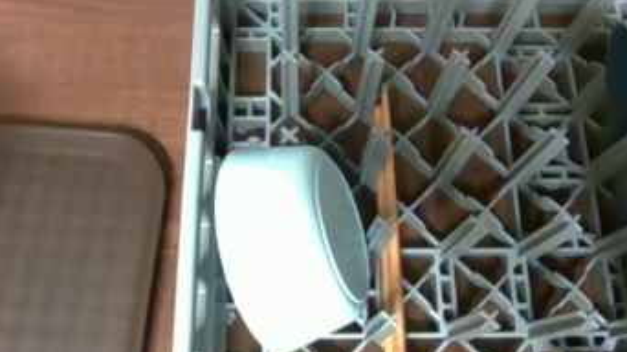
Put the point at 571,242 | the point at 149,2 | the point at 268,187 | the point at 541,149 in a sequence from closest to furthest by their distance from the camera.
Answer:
the point at 268,187 < the point at 541,149 < the point at 571,242 < the point at 149,2

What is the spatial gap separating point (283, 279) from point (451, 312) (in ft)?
0.49

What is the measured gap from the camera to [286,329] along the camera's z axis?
0.30 meters

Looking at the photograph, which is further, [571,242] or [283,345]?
[571,242]

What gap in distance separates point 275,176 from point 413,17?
0.23 meters

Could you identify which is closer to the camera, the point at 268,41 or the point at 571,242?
the point at 571,242

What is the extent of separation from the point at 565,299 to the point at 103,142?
1.112ft

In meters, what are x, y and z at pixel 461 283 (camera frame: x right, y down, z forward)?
(0.099, 0.072, 0.401)

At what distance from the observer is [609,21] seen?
1.506 feet

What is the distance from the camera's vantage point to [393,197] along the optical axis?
38.7 centimetres

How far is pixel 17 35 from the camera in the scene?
0.47m

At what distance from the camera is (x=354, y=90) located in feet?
1.47

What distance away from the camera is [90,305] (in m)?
0.40

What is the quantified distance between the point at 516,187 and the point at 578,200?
45mm

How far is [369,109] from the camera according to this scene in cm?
42.7

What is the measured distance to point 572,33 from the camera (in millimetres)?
451

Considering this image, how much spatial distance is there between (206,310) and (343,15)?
255 millimetres

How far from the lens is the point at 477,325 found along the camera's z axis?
1.259 ft

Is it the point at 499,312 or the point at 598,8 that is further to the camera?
the point at 598,8

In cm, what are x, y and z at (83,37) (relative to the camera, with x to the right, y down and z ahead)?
(-18.4, -11.1, 47.3)

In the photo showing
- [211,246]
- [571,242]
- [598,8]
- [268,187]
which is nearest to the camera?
[268,187]

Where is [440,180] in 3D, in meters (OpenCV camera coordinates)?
(0.088, 0.003, 0.415)

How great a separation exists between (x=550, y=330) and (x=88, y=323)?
30.0 centimetres
